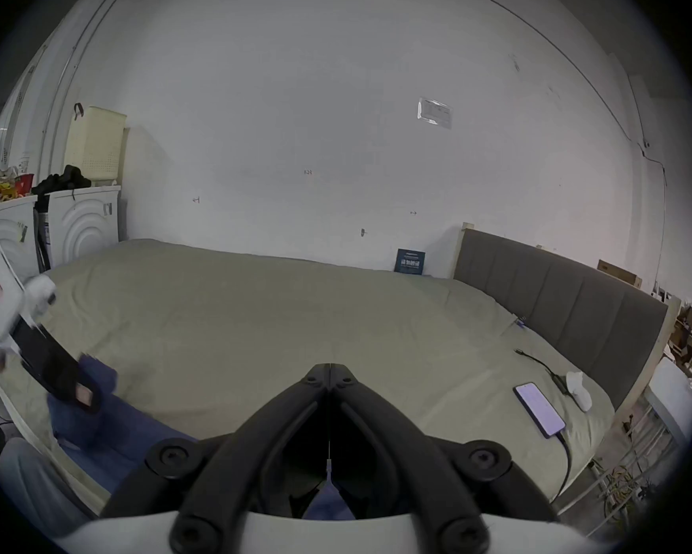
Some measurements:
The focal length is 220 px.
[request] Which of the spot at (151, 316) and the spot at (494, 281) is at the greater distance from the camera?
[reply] The spot at (494, 281).
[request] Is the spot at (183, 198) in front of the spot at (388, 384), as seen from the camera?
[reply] No.
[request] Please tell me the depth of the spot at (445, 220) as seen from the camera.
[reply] Approximately 1.228 m.
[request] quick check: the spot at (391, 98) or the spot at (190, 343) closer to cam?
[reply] The spot at (190, 343).
